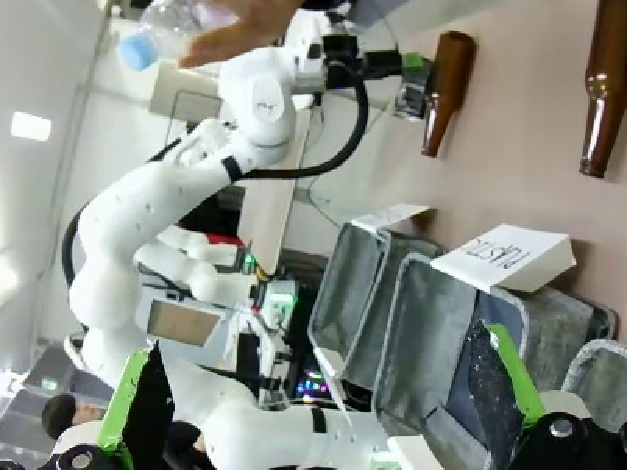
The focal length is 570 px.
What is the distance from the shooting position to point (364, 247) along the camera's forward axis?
96.3cm

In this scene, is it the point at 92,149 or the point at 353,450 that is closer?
the point at 353,450

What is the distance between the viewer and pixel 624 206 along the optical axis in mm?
453

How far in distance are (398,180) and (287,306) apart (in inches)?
37.18

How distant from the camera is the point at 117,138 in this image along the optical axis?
4.460 metres

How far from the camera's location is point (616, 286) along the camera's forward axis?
0.443 meters

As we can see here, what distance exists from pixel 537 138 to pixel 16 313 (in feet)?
13.486

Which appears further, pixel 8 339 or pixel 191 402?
pixel 8 339

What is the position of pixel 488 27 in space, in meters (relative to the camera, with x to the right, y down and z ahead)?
(0.253, -0.295, 0.750)

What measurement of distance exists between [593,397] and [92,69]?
471.0cm

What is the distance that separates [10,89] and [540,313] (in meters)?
3.482

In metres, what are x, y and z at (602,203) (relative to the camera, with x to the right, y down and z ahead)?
(0.269, -0.027, 0.481)

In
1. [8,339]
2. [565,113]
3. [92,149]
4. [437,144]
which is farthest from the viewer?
[92,149]

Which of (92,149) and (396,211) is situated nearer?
(396,211)

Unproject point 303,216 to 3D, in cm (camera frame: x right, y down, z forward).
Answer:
(-4.0, -7.3, 222.7)

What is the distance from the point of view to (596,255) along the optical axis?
18.74 inches

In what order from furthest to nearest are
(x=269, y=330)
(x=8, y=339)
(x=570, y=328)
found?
(x=8, y=339), (x=269, y=330), (x=570, y=328)

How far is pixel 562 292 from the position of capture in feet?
1.671

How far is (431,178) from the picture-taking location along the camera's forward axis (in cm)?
84.5

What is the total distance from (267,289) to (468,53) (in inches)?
51.62

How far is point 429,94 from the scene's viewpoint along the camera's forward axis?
0.801 m

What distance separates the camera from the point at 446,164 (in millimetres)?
804

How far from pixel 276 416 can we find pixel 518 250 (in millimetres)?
564
